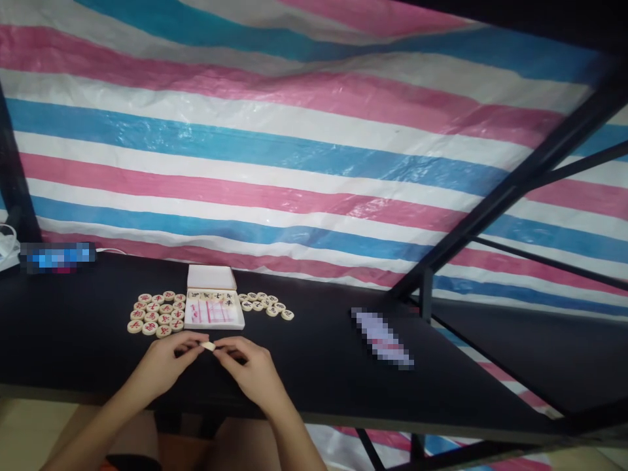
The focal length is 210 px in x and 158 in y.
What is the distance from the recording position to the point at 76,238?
14.42 inches

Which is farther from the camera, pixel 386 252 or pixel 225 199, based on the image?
pixel 386 252

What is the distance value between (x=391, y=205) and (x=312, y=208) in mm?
187

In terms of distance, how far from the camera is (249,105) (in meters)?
0.357

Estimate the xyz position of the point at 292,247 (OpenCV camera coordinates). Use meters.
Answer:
(-0.056, 0.045, 0.618)

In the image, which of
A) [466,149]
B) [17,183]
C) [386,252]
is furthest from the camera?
[386,252]

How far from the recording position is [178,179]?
0.375 m

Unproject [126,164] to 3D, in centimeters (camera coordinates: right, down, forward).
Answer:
(-35.8, -19.7, 31.6)

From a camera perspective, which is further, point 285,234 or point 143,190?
point 285,234

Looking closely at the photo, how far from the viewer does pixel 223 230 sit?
50.9 cm

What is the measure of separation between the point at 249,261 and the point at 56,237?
560 mm

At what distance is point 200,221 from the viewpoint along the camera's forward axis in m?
0.472

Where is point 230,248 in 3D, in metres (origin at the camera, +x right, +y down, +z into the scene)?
(-0.220, 0.047, 0.553)

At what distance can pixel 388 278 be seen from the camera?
83.3 cm

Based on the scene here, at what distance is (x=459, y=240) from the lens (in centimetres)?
77.7

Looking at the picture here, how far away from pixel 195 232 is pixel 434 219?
603mm

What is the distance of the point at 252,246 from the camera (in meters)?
0.570

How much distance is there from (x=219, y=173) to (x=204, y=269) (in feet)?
1.095

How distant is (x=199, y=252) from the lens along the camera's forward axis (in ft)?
1.770

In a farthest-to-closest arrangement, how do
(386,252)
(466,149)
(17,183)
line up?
(386,252)
(466,149)
(17,183)

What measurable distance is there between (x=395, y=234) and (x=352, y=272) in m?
0.207

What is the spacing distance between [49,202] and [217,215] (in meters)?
0.432

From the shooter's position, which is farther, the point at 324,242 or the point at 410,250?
the point at 410,250
